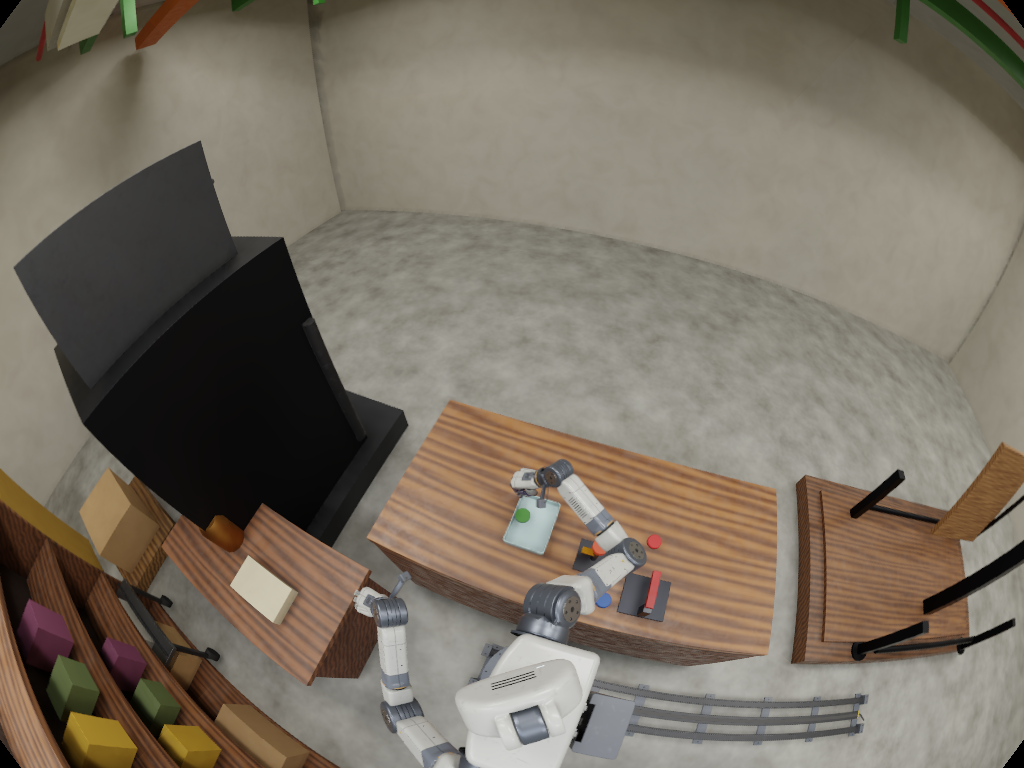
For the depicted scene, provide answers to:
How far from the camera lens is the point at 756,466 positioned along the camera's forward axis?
2.355 meters

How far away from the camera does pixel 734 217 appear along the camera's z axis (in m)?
3.881

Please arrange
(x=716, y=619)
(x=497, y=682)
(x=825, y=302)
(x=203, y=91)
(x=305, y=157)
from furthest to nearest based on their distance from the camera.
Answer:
(x=305, y=157) > (x=825, y=302) > (x=203, y=91) > (x=716, y=619) > (x=497, y=682)

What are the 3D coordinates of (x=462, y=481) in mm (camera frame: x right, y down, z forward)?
(-206, 406, 1519)

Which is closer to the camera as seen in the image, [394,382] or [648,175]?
[394,382]

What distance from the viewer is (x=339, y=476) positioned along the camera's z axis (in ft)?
7.042

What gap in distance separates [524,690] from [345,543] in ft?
6.723

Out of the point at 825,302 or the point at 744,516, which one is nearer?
the point at 744,516

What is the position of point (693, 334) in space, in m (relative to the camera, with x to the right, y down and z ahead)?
(1.786, -0.487, 3.383)

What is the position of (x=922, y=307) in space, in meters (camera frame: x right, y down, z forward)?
(6.152, -1.147, 3.097)

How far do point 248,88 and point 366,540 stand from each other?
229.07 inches

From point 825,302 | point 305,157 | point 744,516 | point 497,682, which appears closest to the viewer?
point 497,682

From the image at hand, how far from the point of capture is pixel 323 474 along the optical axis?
1.987m

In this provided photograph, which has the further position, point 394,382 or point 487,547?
point 394,382

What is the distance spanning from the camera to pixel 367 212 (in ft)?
18.881

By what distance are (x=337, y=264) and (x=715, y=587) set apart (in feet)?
16.741

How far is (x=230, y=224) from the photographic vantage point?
12.710 feet

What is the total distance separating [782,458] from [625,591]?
2.103m

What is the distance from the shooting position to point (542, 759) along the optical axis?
0.413m

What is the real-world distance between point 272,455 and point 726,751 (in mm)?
2897

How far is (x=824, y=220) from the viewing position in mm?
3290

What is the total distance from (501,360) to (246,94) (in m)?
5.190

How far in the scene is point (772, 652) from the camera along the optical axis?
1.444m
